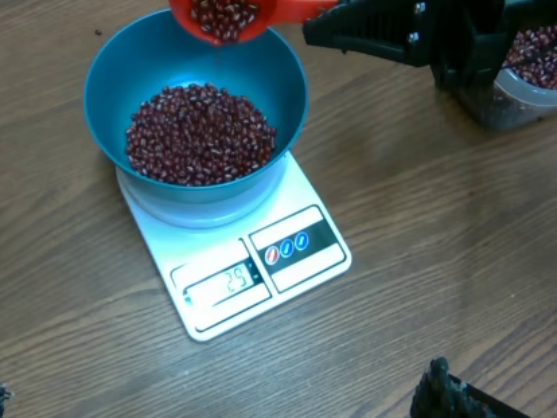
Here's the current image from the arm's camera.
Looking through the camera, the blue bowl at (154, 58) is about 37.5 cm away.
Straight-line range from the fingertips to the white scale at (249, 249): 27.3 cm.
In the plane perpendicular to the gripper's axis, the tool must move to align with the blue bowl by 5.2 cm left and 4.4 cm up.
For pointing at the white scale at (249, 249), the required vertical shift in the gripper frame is down.
